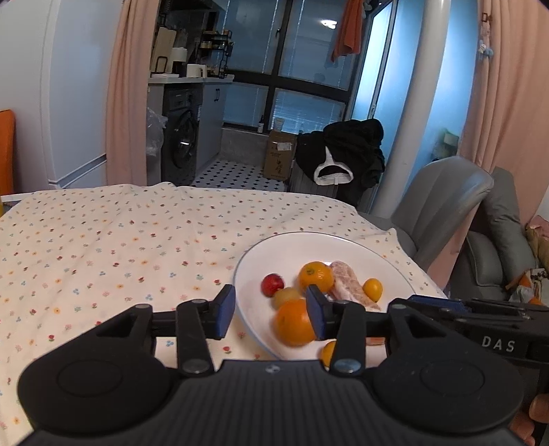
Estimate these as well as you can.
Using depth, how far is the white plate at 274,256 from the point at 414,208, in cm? About 104.1 cm
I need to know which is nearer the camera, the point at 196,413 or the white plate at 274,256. The point at 196,413
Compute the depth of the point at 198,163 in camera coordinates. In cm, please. About 218.4 cm
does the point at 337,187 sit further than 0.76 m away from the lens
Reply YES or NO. YES
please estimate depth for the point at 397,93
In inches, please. About 51.0 in
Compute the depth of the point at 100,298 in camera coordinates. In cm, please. About 21.7 cm
